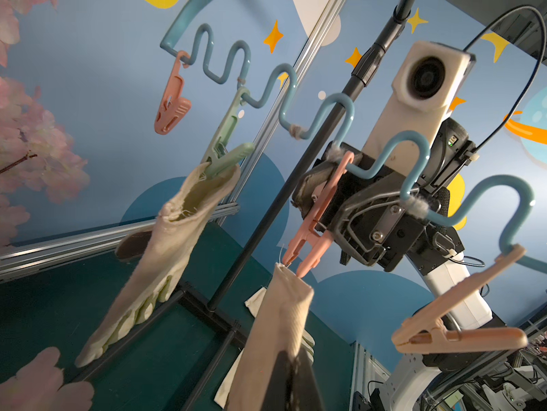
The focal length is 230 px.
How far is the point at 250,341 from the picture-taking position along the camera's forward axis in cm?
12.7

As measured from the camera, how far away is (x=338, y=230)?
0.463ft

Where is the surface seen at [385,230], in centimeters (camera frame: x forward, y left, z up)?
(16.3, -8.3, -1.8)

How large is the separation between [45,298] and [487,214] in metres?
1.068

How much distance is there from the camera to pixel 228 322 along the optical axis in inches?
21.91

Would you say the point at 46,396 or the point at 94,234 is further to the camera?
the point at 94,234

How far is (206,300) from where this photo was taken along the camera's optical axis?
573mm

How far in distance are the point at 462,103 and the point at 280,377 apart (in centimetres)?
83.8

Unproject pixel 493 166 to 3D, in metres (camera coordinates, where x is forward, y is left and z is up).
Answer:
(0.618, -0.632, 0.104)

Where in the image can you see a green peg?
(225, 156)

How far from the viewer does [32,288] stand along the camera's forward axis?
0.428 m

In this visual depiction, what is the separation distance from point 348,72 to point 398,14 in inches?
17.04

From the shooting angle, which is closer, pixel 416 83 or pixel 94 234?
pixel 416 83

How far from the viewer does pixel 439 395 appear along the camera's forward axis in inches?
2.51

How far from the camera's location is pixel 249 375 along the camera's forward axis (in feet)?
0.372

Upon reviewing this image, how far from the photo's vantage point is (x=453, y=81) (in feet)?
0.444

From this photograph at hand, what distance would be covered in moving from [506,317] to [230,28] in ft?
3.483

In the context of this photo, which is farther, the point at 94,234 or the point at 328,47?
the point at 328,47
